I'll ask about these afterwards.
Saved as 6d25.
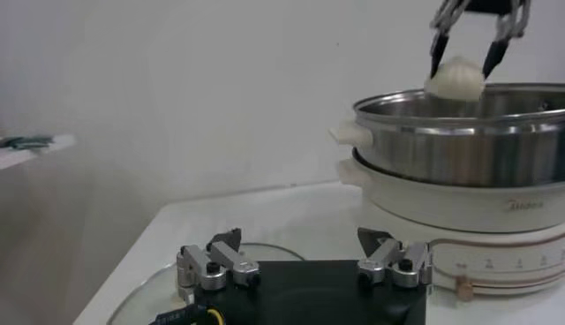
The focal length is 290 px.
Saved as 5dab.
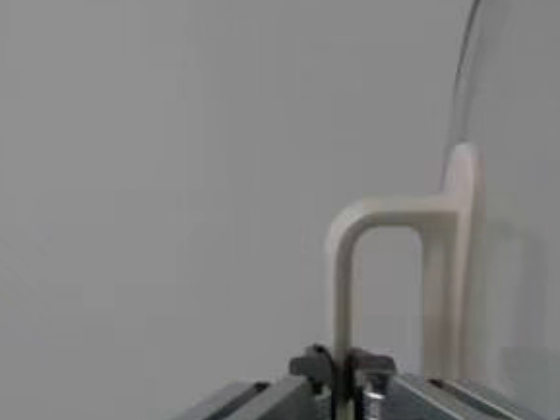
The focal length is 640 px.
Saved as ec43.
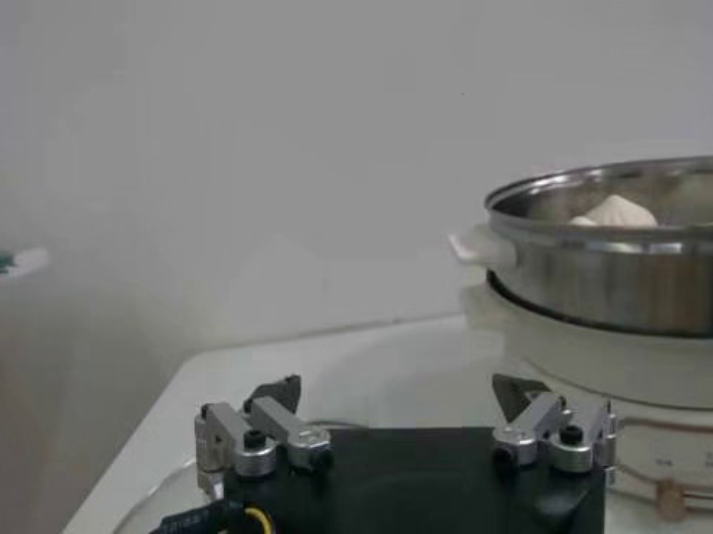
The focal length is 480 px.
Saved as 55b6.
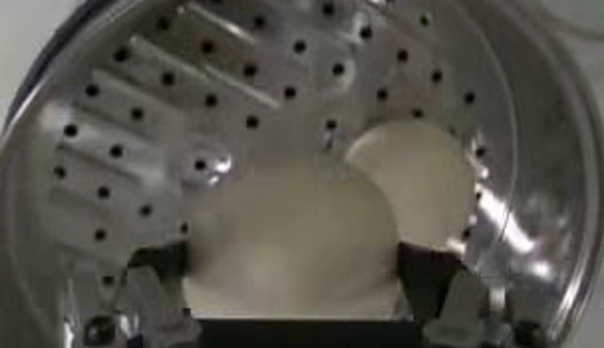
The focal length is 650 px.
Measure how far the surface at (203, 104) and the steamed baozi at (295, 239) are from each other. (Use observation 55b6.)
13.1 cm.
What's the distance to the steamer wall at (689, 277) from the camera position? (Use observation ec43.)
28.0 cm.
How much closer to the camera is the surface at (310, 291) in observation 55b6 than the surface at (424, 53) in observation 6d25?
44.4 cm.
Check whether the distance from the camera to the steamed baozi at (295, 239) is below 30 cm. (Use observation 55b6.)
Yes.
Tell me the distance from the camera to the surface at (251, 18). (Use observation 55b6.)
31.4 cm.
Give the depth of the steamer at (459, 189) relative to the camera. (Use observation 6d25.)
30.1 cm.
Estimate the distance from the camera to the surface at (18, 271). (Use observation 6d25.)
76.6 cm.
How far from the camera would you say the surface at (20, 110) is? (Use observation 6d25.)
64.1 cm.
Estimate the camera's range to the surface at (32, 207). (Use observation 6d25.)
71.3 cm.
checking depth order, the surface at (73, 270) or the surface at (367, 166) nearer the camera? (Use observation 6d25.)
The surface at (367, 166).
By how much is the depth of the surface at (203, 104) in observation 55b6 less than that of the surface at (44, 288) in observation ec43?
40.2 cm.
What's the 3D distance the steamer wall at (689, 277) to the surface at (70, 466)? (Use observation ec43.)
94.2 cm.
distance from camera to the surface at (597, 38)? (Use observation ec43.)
62.8 cm.
